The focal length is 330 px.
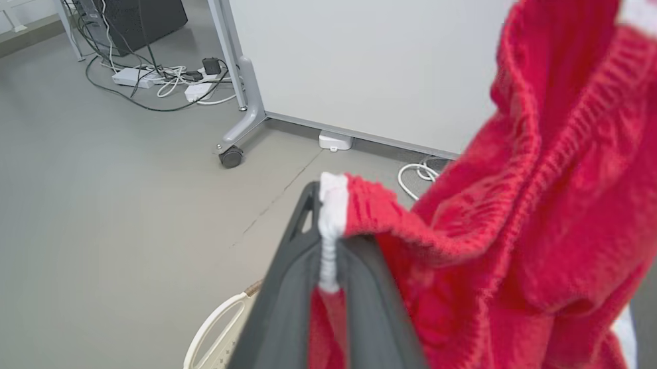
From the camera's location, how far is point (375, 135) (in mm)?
803

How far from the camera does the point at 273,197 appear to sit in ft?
2.58

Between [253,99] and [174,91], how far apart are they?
538 mm

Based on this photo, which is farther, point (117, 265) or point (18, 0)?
point (18, 0)

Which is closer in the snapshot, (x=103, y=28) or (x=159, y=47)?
(x=103, y=28)

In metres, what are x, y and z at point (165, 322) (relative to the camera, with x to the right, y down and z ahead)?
(-0.293, 0.250, 0.582)

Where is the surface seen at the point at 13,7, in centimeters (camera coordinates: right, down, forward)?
(-191.1, -107.3, 182.7)

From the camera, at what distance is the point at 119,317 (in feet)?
1.95

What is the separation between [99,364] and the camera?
0.54 m

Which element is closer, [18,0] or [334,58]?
[334,58]

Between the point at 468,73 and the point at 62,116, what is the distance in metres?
1.41

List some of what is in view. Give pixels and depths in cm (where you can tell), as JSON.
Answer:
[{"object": "power strip", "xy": [198, 91], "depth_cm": 121.3}, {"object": "garment", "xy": [546, 203]}]

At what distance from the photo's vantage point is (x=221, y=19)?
0.93 meters

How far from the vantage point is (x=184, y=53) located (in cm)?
162.4

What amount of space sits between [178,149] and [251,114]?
0.26 meters

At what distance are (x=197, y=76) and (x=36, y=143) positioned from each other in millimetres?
596

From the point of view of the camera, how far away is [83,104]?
1252mm

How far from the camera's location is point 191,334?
0.56 meters
